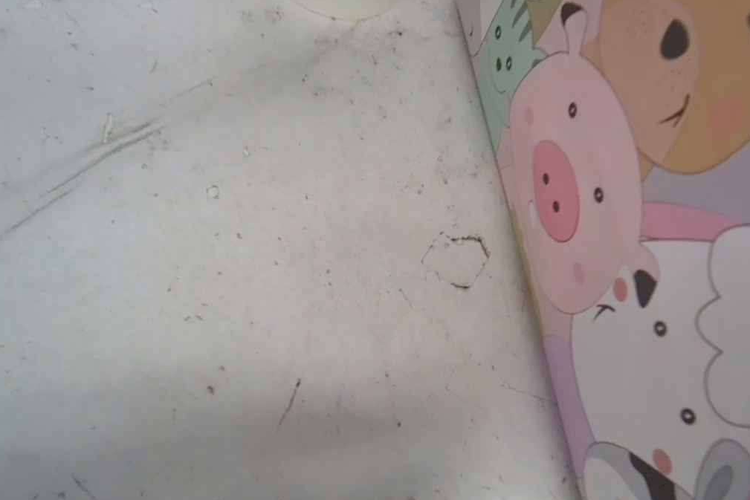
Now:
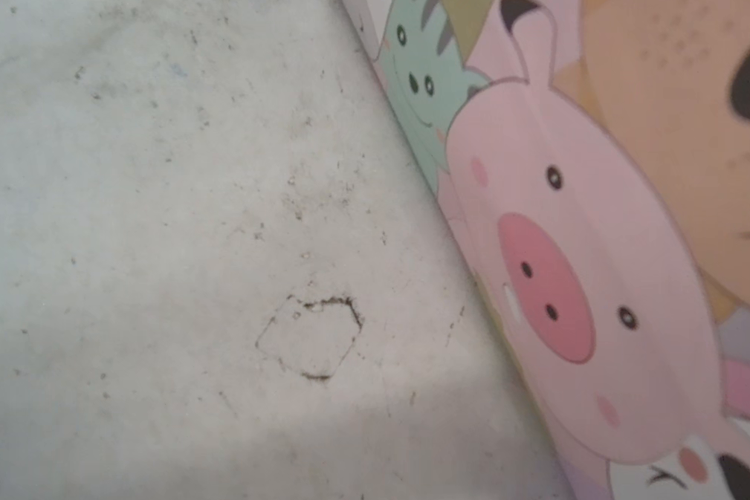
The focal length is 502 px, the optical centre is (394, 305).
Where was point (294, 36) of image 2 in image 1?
[438, 63]
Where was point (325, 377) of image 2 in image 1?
[466, 287]
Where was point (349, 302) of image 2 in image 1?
[480, 240]
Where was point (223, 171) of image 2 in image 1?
[396, 148]
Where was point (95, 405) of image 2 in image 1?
[323, 289]
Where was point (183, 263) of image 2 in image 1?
[374, 205]
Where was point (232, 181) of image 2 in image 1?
[402, 155]
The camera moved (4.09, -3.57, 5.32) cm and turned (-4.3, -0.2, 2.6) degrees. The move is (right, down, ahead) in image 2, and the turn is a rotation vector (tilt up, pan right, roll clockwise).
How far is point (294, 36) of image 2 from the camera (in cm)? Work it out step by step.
Same point in image 1: (438, 63)
Lens distortion: small, but non-square pixels can throw off triangulation
Estimated depth ~ 13.6 cm
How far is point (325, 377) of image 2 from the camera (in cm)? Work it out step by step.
Same point in image 1: (466, 287)
Lens distortion: small
Without the rotation = (466, 287) rotated by (4.3, 0.2, -2.6) degrees = (466, 246)
Disparity in x = 466 - 325 = 141 px
Pixels from centre = 466 - 394 = 72 px
Depth = (focal length * move right - pixels from centre * move ahead) / disparity = (502 * 4.09 - 72 * 5.32) / 141 = (2053.18 - 383.04) / 141 = 1670.14 / 141 = 11.8 cm
